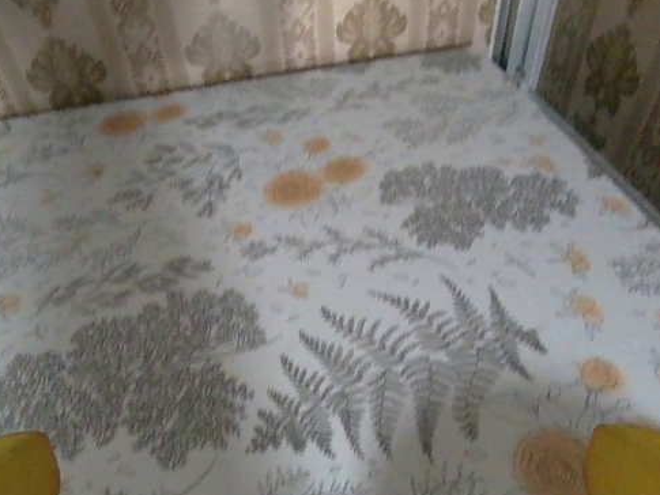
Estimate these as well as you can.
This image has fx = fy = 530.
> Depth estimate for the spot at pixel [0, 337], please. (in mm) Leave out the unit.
294
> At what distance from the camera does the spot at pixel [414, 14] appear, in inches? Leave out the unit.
20.1
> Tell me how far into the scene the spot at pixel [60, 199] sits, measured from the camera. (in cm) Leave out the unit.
38.1
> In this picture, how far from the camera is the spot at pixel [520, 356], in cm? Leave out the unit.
27.3
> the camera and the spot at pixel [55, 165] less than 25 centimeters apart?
no
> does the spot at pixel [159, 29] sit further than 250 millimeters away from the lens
yes
